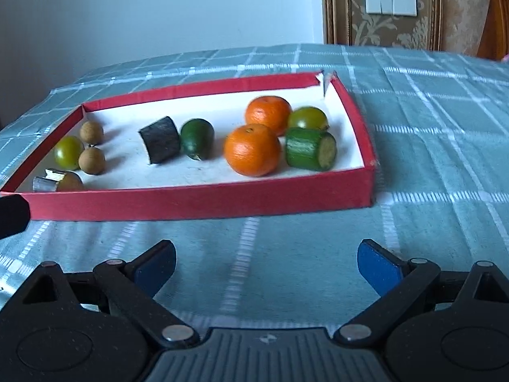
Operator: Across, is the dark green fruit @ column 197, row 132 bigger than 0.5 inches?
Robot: Yes.
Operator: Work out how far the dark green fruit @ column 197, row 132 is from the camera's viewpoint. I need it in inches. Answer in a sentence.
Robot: The scene depth at the dark green fruit @ column 197, row 132 is 9.8 inches.
